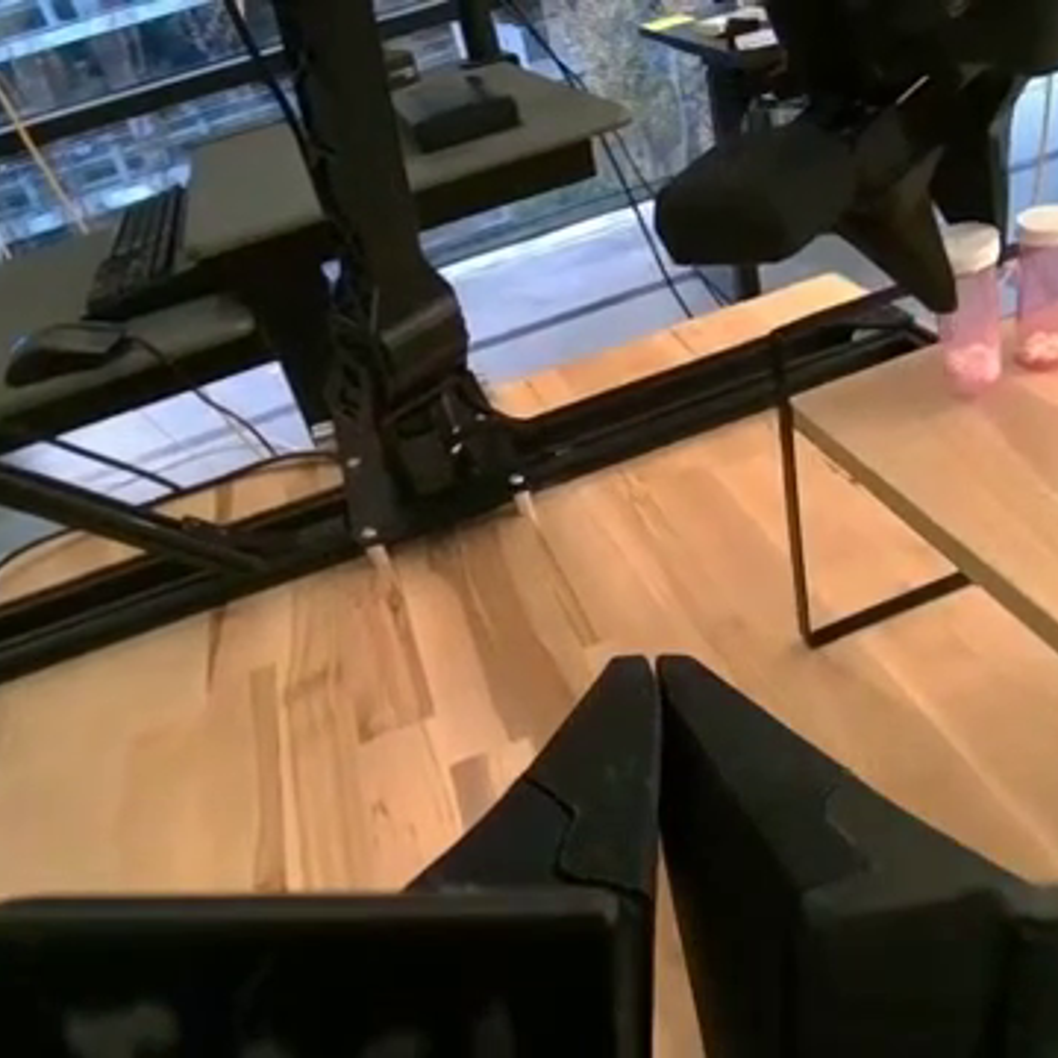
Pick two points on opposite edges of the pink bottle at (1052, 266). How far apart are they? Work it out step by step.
Real size ≈ 6.5 cm
Endpoints: (1050, 369), (1054, 207)
Size in the image = √((1054 - 1050)² + (369 - 207)²) = 162 px
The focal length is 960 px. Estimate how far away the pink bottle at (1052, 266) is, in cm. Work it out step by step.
Distance from the camera = focal length × real size / size in the image = 960 × 6.5 / 162 = 38.5 cm
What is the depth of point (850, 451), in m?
0.38
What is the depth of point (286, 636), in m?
0.60
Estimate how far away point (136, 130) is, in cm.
317.6
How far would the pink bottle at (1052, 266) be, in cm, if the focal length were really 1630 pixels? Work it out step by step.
Distance from the camera = focal length × real size / size in the image = 1630 × 6.5 / 162 = 65.4 cm
